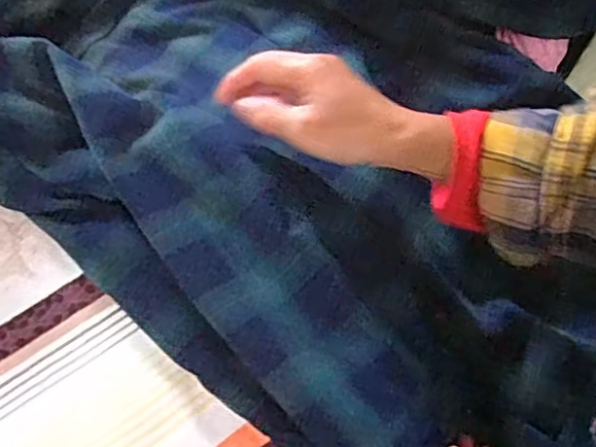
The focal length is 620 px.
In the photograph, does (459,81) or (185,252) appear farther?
(459,81)

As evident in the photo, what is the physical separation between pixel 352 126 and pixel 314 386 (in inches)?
6.99

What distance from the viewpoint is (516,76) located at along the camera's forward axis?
1.626 feet

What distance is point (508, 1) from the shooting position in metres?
0.506

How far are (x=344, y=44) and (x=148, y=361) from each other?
31.0cm

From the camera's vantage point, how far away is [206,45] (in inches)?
22.37

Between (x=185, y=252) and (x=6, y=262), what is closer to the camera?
(x=185, y=252)

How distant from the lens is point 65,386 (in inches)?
20.28

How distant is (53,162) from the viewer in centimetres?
52.3

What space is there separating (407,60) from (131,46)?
0.258 m

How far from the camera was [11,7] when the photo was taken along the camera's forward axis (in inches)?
22.92

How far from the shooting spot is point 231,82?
17.19 inches

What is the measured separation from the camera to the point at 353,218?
0.490 metres

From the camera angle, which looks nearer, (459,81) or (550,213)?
(550,213)

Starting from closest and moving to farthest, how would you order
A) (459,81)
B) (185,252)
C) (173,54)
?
(185,252) < (459,81) < (173,54)

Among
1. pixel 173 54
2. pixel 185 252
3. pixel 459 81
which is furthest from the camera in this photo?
pixel 173 54

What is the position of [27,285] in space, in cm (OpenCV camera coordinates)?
(-21.5, 4.6, 53.4)

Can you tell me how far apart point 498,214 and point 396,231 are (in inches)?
4.55

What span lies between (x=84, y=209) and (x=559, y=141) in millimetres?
365

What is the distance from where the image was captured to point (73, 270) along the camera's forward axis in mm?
531

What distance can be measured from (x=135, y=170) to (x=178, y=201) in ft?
0.136

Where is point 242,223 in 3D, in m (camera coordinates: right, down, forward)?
(-0.038, -0.002, 0.460)

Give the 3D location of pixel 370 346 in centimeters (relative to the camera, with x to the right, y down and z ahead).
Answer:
(5.4, 8.6, 45.1)
